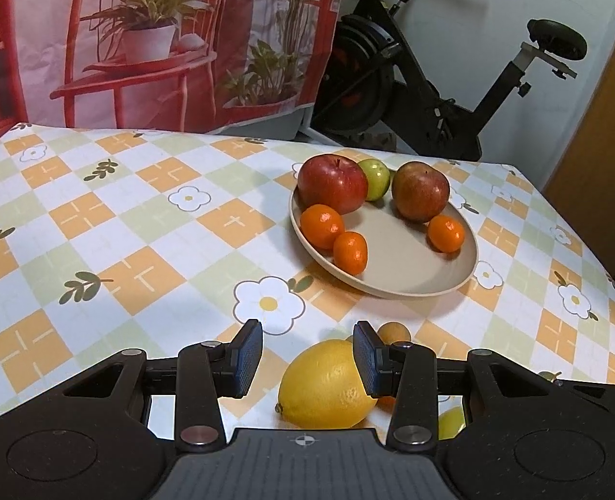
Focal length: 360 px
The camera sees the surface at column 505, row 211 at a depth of 46.3cm.
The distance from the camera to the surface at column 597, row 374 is 27.4cm.
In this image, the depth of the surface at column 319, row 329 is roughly 27.3cm.
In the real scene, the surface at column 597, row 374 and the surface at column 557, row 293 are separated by 11.4cm, point to point.
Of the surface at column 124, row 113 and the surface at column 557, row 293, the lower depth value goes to the surface at column 557, row 293.
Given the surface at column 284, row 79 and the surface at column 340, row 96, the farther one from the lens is the surface at column 340, row 96.
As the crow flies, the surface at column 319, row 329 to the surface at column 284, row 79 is 105.6cm.
